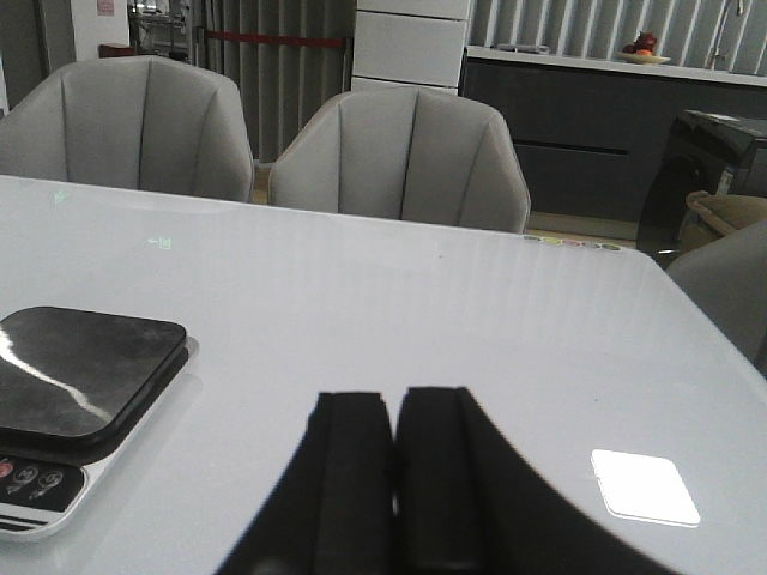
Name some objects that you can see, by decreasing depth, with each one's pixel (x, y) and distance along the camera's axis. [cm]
1. gray upholstered chair: [153, 123], 118.7 cm
2. gray upholstered chair: [410, 153], 117.6 cm
3. gray upholstered chair: [726, 277], 74.1 cm
4. black digital kitchen scale: [76, 385], 37.9 cm

